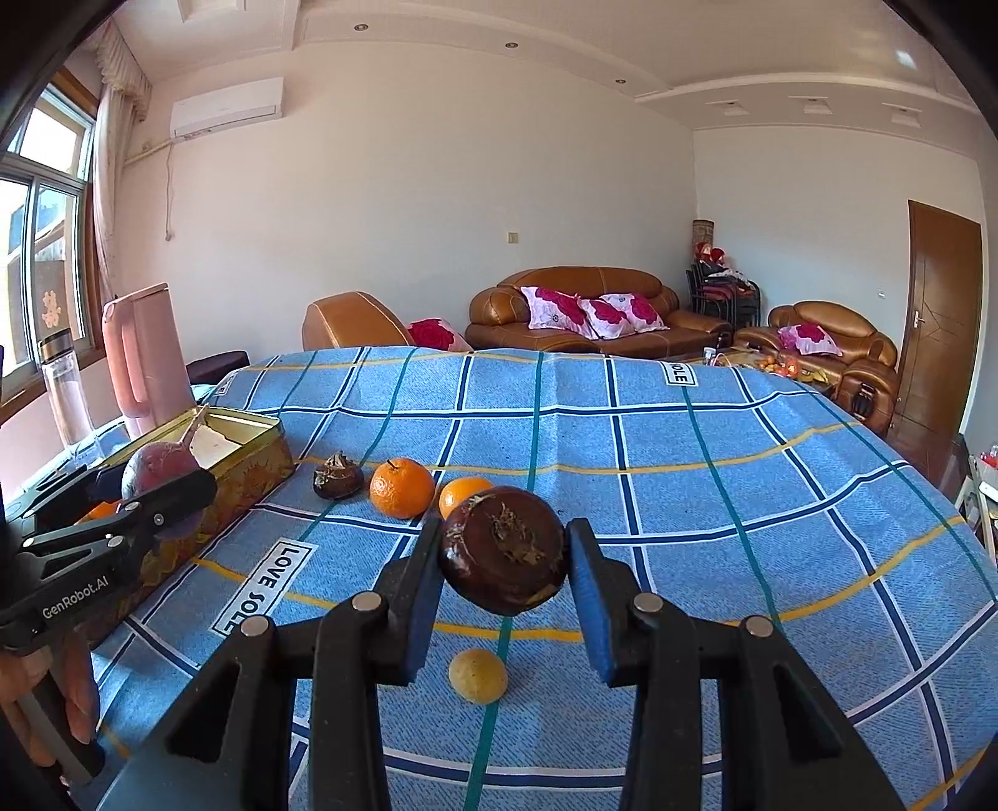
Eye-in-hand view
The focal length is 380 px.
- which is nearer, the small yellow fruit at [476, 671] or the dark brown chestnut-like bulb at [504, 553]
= dark brown chestnut-like bulb
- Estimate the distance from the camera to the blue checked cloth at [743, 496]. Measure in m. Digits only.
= 0.247
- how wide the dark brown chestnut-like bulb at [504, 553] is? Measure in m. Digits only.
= 0.037
